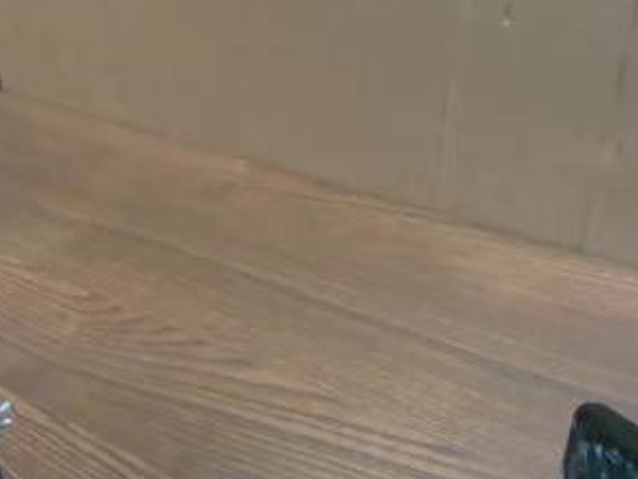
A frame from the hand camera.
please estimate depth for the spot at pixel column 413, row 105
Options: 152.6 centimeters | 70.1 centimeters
70.1 centimeters
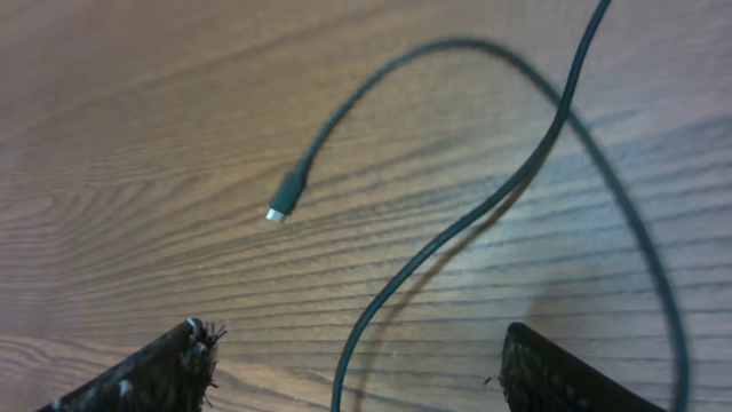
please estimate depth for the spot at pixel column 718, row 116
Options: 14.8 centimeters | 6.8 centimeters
14.8 centimeters
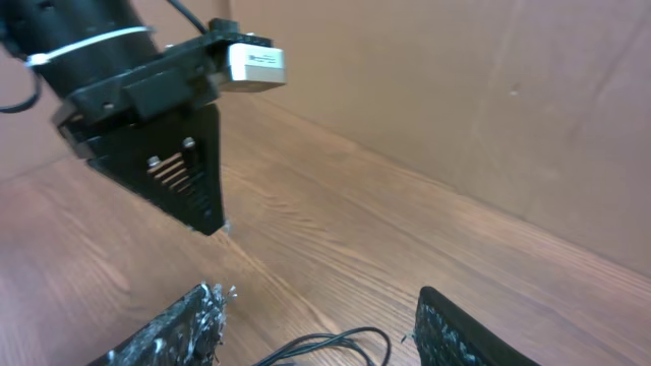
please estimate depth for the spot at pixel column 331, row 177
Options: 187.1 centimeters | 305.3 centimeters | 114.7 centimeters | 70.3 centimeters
70.3 centimeters
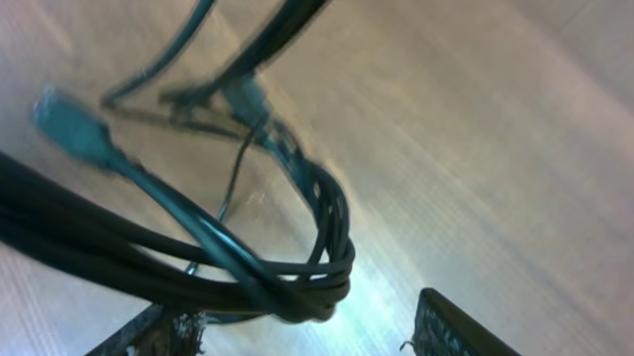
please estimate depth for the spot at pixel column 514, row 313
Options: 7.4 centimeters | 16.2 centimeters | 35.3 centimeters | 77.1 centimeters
35.3 centimeters
